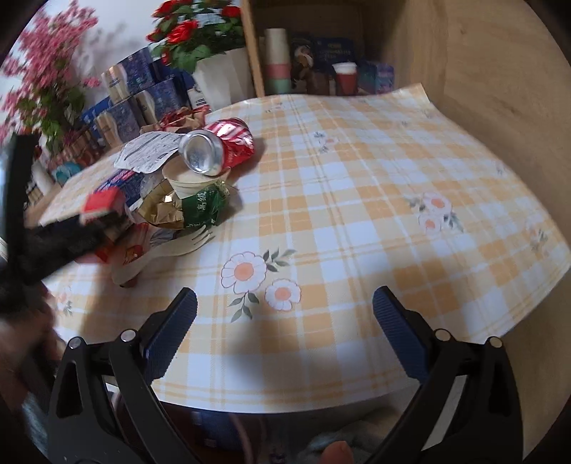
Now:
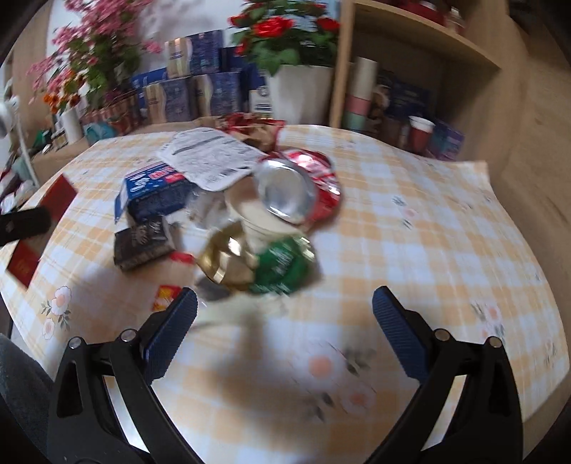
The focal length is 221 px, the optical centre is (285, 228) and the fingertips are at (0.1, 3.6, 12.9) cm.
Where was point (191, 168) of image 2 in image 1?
[137, 163]
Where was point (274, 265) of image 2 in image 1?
[197, 204]
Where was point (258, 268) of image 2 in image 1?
[184, 208]
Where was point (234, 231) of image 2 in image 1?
[167, 190]
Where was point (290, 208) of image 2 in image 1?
[206, 164]
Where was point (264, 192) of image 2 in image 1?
[187, 159]
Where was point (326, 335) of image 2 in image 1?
[247, 246]
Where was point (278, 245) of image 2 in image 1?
[200, 190]
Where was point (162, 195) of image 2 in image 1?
[121, 192]
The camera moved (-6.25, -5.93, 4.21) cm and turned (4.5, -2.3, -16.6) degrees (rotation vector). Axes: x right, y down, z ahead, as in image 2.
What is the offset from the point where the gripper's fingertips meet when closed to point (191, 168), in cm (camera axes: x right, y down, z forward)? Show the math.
Match in image 1: (137, 163)
Lens distortion: too large to triangulate
Depth ≈ 22.8 cm
Right of the camera ≈ -10.7 cm
Down from the camera ≈ -6.8 cm
Offset = (right, down, depth) − fingertips = (-10.7, -6.8, 22.8) − (0.1, 3.6, 12.9) = (-10.8, -10.4, 9.9) cm
Would the fingertips close on that exact spot? no
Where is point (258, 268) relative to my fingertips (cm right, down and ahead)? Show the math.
Match in image 1: (184, 208)
Lens distortion: too large to triangulate
Depth ≈ 16.2 cm
Right of the camera = (x − centre x) × depth / focal length = (258 − 285) × 16.2 / 221 = -2.0 cm
Down from the camera = (y − centre y) × depth / focal length = (268 − 228) × 16.2 / 221 = 2.9 cm
Offset = (right, down, depth) − fingertips = (-2.0, 2.9, 16.2) − (0.1, 3.6, 12.9) = (-2.1, -0.7, 3.3) cm
Would the fingertips close on that exact spot? no
